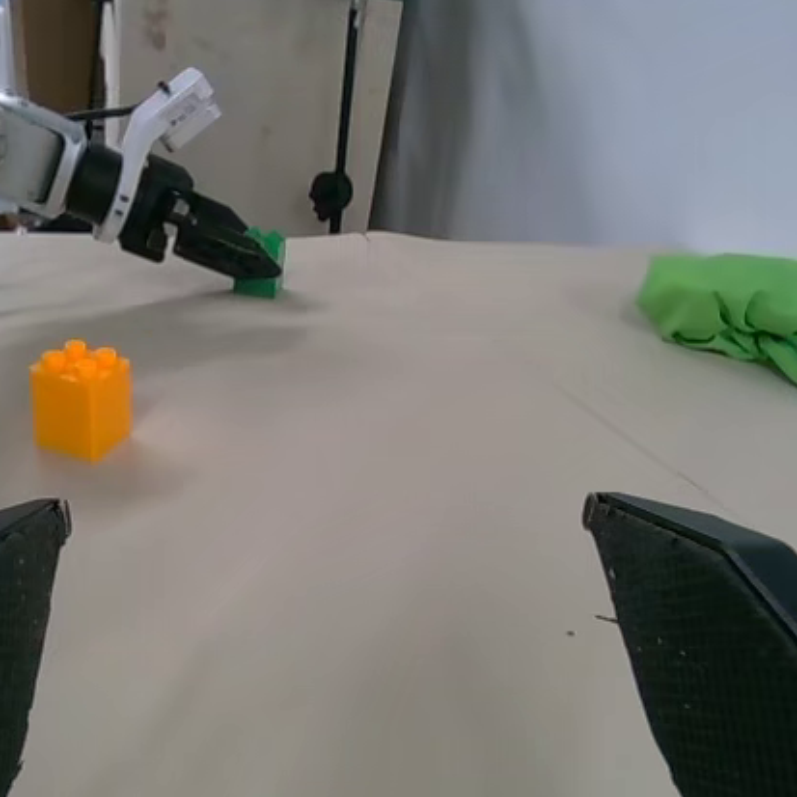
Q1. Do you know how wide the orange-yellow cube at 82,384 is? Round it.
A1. approx. 4 centimetres

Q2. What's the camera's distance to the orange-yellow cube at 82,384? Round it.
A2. approx. 33 centimetres

